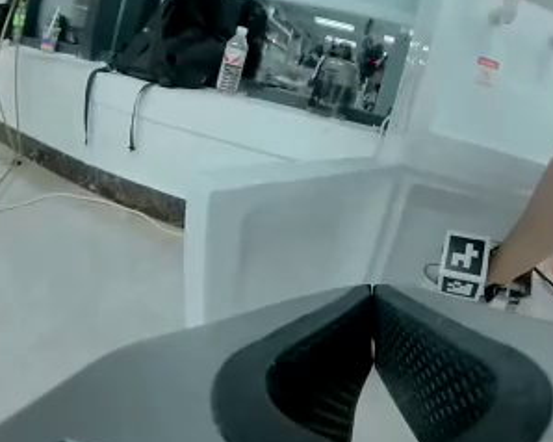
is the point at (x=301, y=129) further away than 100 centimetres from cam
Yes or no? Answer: no
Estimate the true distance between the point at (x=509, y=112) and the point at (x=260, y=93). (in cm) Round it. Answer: about 88 centimetres
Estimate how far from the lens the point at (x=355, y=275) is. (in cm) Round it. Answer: about 48 centimetres
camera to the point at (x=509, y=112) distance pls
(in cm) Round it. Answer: about 30 centimetres
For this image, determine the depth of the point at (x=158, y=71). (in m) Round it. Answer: about 0.75 metres
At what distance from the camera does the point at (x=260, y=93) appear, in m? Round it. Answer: about 1.00 metres
